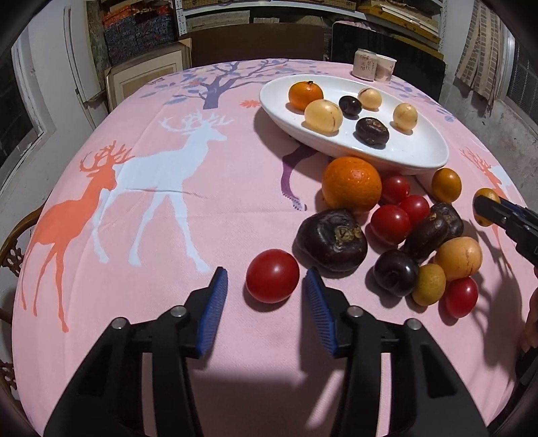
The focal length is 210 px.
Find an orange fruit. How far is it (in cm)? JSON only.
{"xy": [350, 182], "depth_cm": 12.9}
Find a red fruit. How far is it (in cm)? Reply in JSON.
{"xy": [273, 272], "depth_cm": 10.3}
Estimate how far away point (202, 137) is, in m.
0.219
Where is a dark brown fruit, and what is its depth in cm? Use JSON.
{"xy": [331, 237], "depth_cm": 12.1}
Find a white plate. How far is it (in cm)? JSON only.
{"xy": [423, 151], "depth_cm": 20.3}
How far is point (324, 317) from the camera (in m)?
0.080
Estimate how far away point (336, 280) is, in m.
0.125
